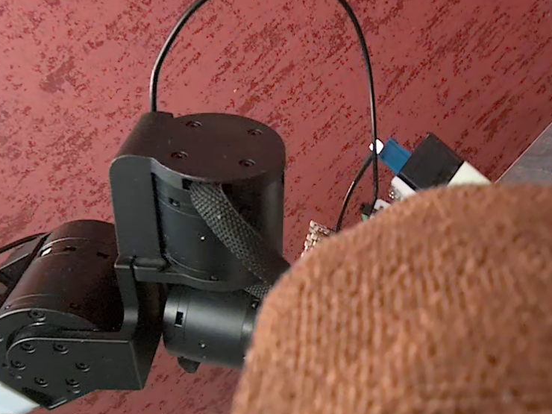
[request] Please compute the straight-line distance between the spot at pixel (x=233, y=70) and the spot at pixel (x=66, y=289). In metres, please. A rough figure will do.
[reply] 0.44 m
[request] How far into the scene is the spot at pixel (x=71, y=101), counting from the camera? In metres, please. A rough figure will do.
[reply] 0.64 m
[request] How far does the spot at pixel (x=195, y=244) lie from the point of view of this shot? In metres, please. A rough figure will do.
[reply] 0.25 m
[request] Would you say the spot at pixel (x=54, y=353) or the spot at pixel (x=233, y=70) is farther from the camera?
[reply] the spot at pixel (x=233, y=70)
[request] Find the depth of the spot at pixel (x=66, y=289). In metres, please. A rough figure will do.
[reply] 0.27 m
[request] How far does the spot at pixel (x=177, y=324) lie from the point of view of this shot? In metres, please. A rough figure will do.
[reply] 0.28 m
